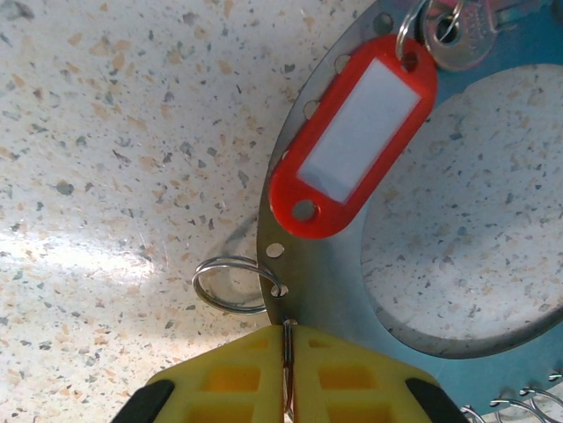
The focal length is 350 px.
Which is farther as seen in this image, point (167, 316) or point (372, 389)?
point (167, 316)

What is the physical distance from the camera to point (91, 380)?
3.92 inches

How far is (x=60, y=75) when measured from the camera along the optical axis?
73mm

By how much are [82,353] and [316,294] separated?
68 millimetres

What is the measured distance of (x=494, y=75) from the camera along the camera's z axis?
8.5 cm

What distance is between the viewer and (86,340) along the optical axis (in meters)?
0.095

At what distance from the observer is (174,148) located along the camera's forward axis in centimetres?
8.1

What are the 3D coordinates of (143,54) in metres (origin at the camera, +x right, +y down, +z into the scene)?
(-0.030, -0.035, 0.074)

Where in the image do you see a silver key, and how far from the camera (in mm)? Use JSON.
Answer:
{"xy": [458, 42], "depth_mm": 78}

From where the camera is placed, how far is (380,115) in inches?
2.99

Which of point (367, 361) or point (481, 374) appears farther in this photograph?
point (481, 374)

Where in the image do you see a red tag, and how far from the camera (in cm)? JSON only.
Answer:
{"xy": [352, 141], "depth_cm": 7.7}

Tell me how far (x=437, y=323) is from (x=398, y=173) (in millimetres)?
53

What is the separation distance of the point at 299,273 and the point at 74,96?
0.068m

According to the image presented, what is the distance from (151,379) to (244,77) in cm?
6.6

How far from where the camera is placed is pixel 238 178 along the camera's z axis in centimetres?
8.5

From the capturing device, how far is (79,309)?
9.2 cm

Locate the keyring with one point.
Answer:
(275,275)

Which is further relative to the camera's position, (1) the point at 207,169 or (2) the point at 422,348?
(2) the point at 422,348

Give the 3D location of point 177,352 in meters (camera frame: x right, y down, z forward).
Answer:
(-0.031, 0.040, 0.100)
